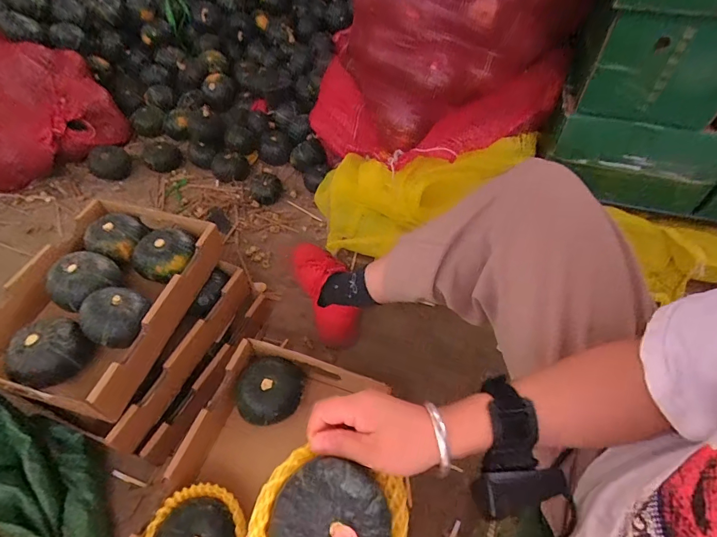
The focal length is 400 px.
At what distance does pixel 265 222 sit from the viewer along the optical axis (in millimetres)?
943

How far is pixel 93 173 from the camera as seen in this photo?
1.048 meters

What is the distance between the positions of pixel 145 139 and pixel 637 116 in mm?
1220

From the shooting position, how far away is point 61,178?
3.376ft

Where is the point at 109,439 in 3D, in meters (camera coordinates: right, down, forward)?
(-0.317, 0.217, 0.506)

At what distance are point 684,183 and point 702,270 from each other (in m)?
0.157

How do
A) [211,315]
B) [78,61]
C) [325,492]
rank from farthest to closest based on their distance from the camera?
[78,61]
[211,315]
[325,492]

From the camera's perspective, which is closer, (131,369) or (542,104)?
(131,369)

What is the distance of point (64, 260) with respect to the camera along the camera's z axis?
1.935 feet

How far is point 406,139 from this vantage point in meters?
0.779

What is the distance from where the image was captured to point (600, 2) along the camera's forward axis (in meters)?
0.571

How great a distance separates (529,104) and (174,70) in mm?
1083

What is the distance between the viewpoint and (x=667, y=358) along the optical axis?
0.298 metres

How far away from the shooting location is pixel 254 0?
147.0cm

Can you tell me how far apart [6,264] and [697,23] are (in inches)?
50.91

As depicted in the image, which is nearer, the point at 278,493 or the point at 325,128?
the point at 278,493

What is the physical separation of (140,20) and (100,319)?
47.40 inches

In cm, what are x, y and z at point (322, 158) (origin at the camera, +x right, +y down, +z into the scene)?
(-9.8, -29.7, 107.1)

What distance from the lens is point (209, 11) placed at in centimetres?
131.4

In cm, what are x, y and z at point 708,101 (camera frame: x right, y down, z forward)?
(55.0, -26.2, 62.5)

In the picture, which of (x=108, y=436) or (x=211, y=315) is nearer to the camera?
(x=108, y=436)

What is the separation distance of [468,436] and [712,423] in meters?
0.162

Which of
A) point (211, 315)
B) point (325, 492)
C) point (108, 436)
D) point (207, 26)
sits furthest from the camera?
point (207, 26)
